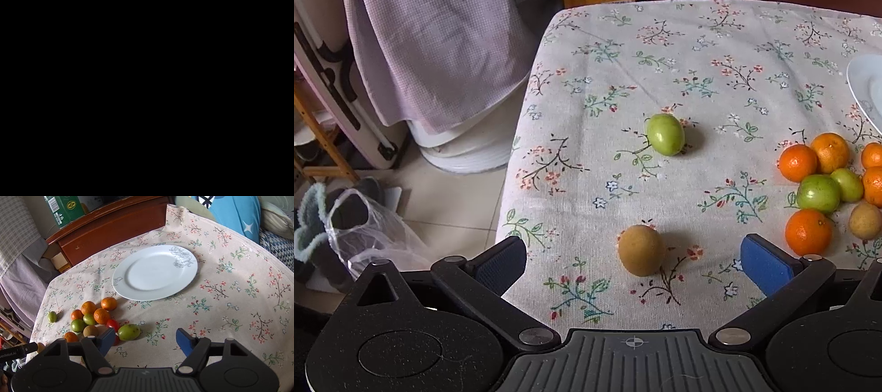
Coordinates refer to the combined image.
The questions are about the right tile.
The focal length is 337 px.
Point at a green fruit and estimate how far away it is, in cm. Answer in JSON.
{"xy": [665, 133], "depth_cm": 24.6}
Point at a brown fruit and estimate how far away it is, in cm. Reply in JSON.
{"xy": [640, 249], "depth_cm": 18.4}
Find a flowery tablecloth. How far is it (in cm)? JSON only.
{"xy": [725, 63], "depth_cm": 34.1}
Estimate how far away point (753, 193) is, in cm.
23.2
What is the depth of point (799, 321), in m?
0.061
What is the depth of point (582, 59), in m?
0.339
